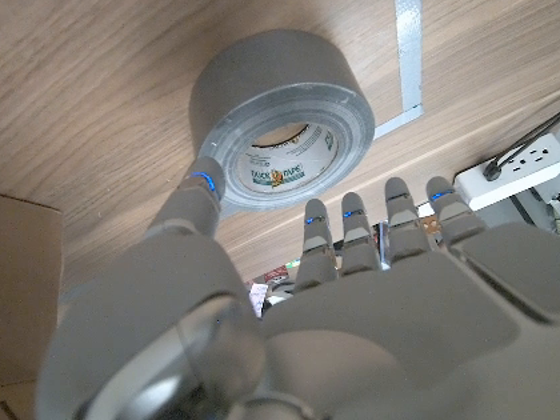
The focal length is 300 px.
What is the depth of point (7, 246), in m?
0.23
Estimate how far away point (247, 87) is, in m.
0.18
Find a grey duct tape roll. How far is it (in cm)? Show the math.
Position in the image: (282, 123)
Endpoints: (203, 155), (353, 80)
Size in the image = √((353 - 203)² + (155 - 80)²) = 168 px
Actual size ≈ 10.8 cm
Depth = focal length · actual size / size in the image = 300 · 10.8 / 168 = 19.3 cm
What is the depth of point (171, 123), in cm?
23.2
